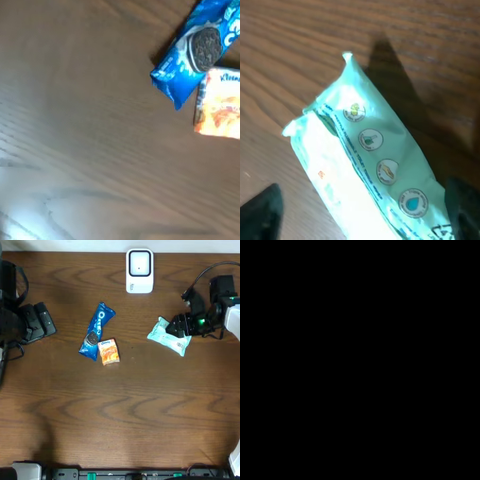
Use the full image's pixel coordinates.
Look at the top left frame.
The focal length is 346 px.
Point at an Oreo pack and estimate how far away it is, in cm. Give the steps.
Position in the image: (223, 10)
Endpoints: (198, 1), (237, 38)
Size in pixels = √((237 − 198)² + (38 − 1)²) = 54 px
True size ≈ 5.6 cm
Depth = focal length × true size ÷ size in pixels = 346 × 5.6 ÷ 54 = 35.9 cm
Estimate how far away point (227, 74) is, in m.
0.357
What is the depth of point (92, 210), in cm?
38.4
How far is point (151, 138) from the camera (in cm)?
38.4
